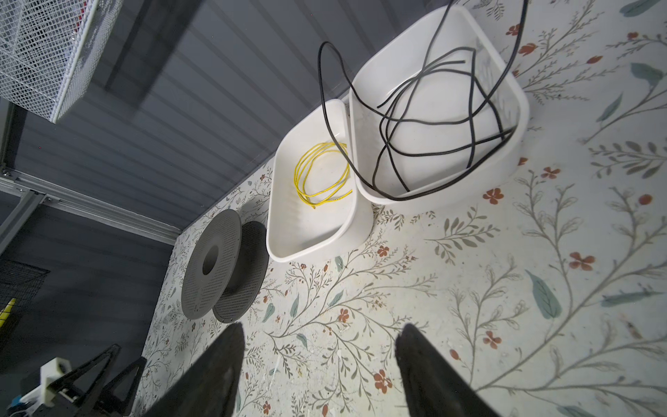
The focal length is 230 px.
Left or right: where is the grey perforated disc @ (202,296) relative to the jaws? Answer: left
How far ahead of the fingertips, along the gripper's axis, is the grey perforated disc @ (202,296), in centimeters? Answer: ~24.1 centimeters
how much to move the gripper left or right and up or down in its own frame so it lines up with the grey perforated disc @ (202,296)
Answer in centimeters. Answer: left: 20.6 centimeters / down: 23.7 centimeters
